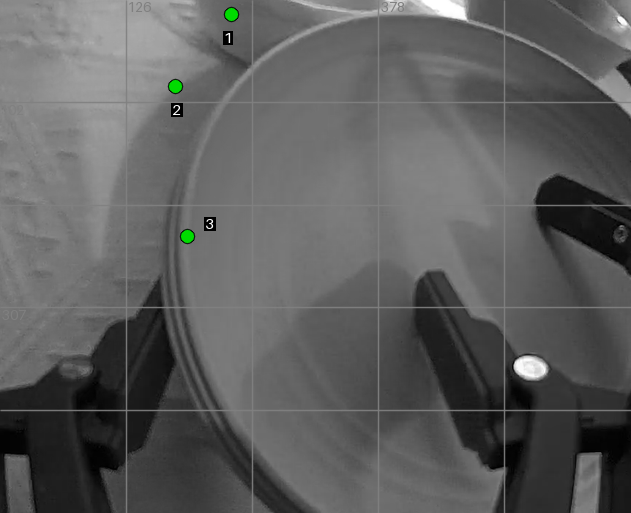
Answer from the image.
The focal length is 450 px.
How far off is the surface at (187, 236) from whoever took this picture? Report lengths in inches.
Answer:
It's roughly 4.0 inches from the lens.
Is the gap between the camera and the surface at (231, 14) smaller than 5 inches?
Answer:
no
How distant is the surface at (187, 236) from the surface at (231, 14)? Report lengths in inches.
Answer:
Looks like 4.8 inches.
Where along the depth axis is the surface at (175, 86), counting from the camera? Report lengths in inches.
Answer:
Maybe 7.6 inches.
